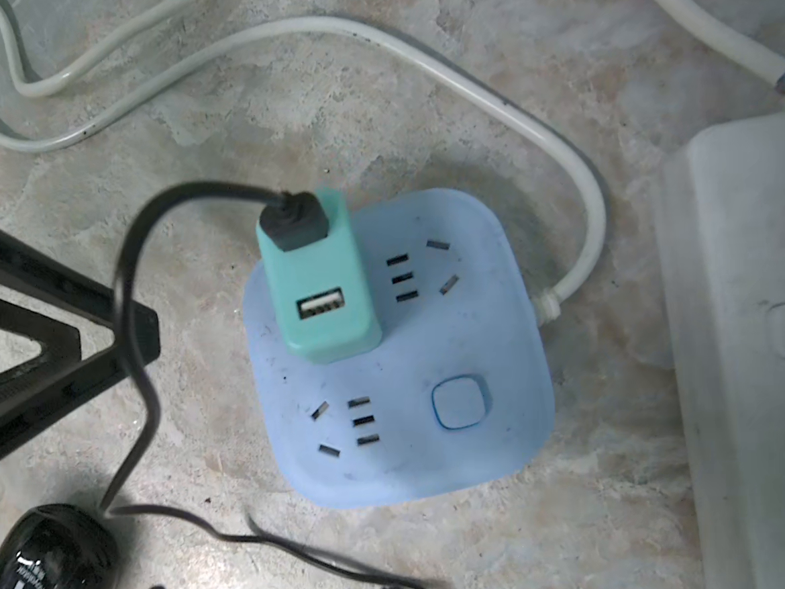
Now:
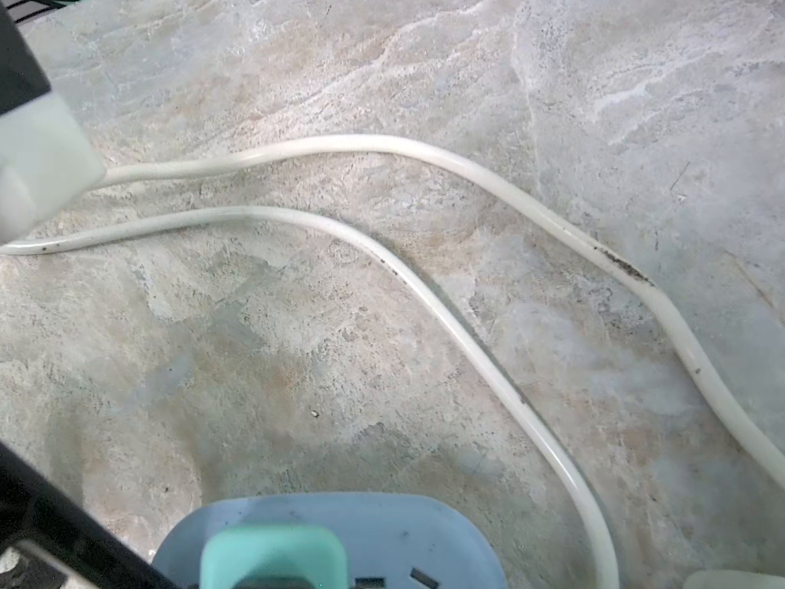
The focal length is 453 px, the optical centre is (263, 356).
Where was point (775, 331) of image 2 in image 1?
out of view
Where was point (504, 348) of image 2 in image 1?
[474, 50]
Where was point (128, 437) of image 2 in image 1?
[194, 243]
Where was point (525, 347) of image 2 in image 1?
[493, 41]
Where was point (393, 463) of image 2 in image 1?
[396, 182]
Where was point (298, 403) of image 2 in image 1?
[311, 167]
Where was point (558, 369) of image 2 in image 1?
[526, 47]
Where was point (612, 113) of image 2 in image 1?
out of view
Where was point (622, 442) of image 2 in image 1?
[591, 88]
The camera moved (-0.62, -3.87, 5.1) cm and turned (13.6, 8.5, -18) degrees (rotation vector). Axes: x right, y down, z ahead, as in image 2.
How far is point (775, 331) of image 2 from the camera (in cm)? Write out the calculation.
In image 1: out of view, so can't triangulate
Estimated depth ≈ 16.5 cm
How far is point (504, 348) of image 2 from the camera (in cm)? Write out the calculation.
In image 1: (474, 50)
Lens distortion: small, but non-square pixels can throw off triangulation
Estimated depth ≈ 16.3 cm
